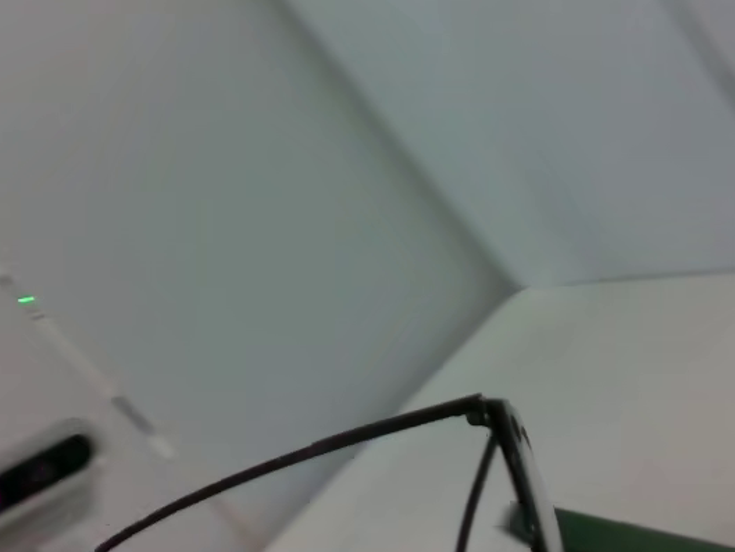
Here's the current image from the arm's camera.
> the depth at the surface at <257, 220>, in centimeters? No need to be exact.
~77 cm
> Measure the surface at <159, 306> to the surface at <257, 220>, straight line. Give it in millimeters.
~118 mm
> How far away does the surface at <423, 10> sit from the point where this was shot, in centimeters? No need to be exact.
~65 cm
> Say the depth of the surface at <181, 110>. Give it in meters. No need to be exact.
~0.74 m
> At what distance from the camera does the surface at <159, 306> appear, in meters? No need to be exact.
~0.73 m
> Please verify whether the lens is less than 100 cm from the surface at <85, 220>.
yes
